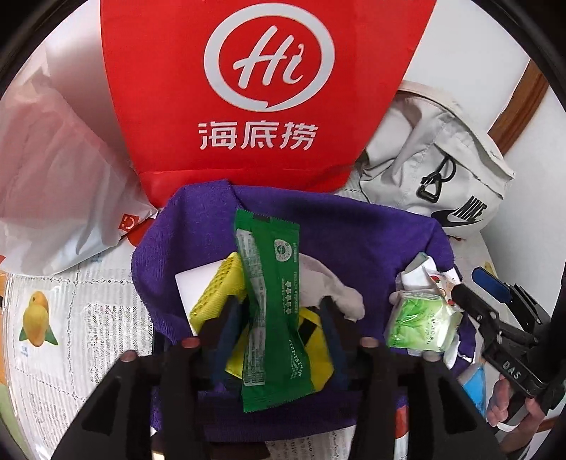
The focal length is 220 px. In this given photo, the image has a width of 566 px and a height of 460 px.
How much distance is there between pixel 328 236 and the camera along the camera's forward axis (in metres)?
0.23

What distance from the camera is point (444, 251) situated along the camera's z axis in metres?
0.23

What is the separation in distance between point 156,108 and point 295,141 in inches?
4.55

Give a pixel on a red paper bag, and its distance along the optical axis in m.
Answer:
(269, 92), 0.124 m

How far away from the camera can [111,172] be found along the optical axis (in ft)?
0.48

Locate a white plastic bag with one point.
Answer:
(57, 170)

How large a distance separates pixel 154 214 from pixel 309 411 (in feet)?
0.78

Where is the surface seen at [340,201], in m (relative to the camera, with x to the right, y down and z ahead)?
(0.064, -0.047, 0.219)

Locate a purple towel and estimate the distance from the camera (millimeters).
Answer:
[354, 226], 237 millimeters

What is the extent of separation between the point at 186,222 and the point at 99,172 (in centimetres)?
9.8

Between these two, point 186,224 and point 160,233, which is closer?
point 160,233

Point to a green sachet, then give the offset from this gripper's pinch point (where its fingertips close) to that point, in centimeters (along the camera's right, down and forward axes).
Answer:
(272, 318), offset (-0.3, 0.6, -1.2)

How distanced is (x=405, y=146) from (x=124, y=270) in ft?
1.05

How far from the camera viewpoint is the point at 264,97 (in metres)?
0.13

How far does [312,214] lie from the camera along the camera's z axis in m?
0.22

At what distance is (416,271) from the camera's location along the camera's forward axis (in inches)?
7.58

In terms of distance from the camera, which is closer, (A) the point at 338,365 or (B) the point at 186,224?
(A) the point at 338,365

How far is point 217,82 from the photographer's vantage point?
0.11 m

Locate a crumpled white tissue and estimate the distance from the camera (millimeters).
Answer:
[340, 290], 177 millimeters

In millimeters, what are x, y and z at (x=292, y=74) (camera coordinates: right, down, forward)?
(9, -116, 113)

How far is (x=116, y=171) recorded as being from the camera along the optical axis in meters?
0.15

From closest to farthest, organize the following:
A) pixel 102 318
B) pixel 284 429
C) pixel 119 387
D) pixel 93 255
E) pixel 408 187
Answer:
pixel 119 387 < pixel 284 429 < pixel 102 318 < pixel 93 255 < pixel 408 187
